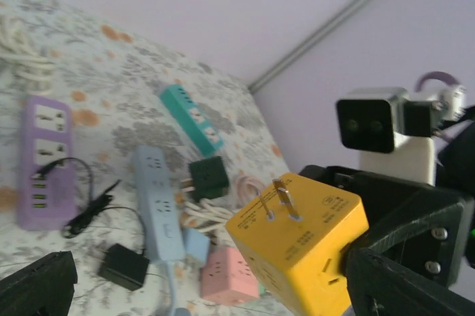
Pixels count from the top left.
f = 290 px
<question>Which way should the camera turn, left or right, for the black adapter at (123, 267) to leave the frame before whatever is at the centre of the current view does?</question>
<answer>right</answer>
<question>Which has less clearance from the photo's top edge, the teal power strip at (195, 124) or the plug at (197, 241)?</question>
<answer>the teal power strip</answer>
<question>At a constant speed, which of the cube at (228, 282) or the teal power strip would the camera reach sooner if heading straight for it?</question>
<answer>the cube</answer>
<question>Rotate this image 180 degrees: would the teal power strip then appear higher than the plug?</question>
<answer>no</answer>
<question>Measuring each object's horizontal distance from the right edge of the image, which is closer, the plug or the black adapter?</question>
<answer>the plug</answer>
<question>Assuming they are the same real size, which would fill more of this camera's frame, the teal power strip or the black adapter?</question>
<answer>the black adapter</answer>
